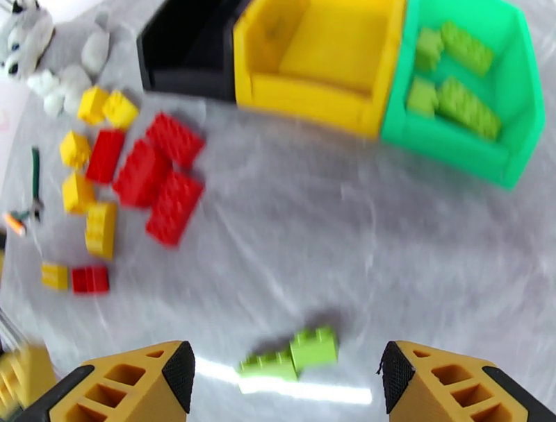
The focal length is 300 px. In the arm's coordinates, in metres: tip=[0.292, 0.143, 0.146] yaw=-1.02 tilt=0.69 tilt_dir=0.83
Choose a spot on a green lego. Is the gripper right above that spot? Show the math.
Green lego: pixel (464, 47)
Going straight down, the gripper lands at: (326, 305)
Error right in the image: about 0.152 m
Error up in the image: about 0.224 m
Image right, in the arm's axes = (cos(yaw), sin(yaw)) = (cos(-1.02), sin(-1.02)) = (0.523, -0.852)
Image up, in the arm's axes = (-sin(yaw), cos(yaw)) = (0.852, 0.523)
Move = error right * image right + error up * image up = 0.152 * (0.523, -0.852) + 0.224 * (0.852, 0.523) = (0.270, -0.012) m
Target = tip + move = (0.292, 0.143) + (0.270, -0.012) = (0.562, 0.131) m
Length of the move = sqrt(0.270^2 + (-0.012)^2) = 0.270 m
Lined up (within 0.02 m)? 0.270 >= 0.02, so no
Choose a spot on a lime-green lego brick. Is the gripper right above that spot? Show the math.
Lime-green lego brick: pixel (311, 348)
Going straight down, the gripper lands at: (326, 305)
Error right in the image: about -0.008 m
Error up in the image: about -0.028 m
Image right, in the arm's axes = (cos(yaw), sin(yaw)) = (cos(-1.02), sin(-1.02)) = (0.523, -0.852)
Image up, in the arm's axes = (-sin(yaw), cos(yaw)) = (0.852, 0.523)
Move = error right * image right + error up * image up = -0.008 * (0.523, -0.852) + (-0.028) * (0.852, 0.523) = (-0.028, -0.008) m
Target = tip + move = (0.292, 0.143) + (-0.028, -0.008) = (0.264, 0.135) m
Length of the move = sqrt((-0.028)^2 + (-0.008)^2) = 0.029 m
Lined up (within 0.02 m)? 0.029 >= 0.02, so no
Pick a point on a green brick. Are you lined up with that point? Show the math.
Green brick: pixel (421, 98)
Going straight down, the gripper lands at: (326, 305)
Error right in the image: about 0.084 m
Error up in the image: about 0.152 m
Image right, in the arm's axes = (cos(yaw), sin(yaw)) = (cos(-1.02), sin(-1.02)) = (0.523, -0.852)
Image up, in the arm's axes = (-sin(yaw), cos(yaw)) = (0.852, 0.523)
Move = error right * image right + error up * image up = 0.084 * (0.523, -0.852) + 0.152 * (0.852, 0.523) = (0.173, 0.008) m
Target = tip + move = (0.292, 0.143) + (0.173, 0.008) = (0.465, 0.151) m
Length of the move = sqrt(0.173^2 + 0.008^2) = 0.173 m
Lined up (within 0.02 m)? 0.173 >= 0.02, so no
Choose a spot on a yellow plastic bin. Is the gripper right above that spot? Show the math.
Yellow plastic bin: pixel (315, 60)
Going straight down, the gripper lands at: (326, 305)
Error right in the image: about 0.001 m
Error up in the image: about 0.221 m
Image right, in the arm's axes = (cos(yaw), sin(yaw)) = (cos(-1.02), sin(-1.02)) = (0.523, -0.852)
Image up, in the arm's axes = (-sin(yaw), cos(yaw)) = (0.852, 0.523)
Move = error right * image right + error up * image up = 0.001 * (0.523, -0.852) + 0.221 * (0.852, 0.523) = (0.189, 0.115) m
Target = tip + move = (0.292, 0.143) + (0.189, 0.115) = (0.481, 0.258) m
Length of the move = sqrt(0.189^2 + 0.115^2) = 0.221 m
Lined up (within 0.02 m)? 0.221 >= 0.02, so no
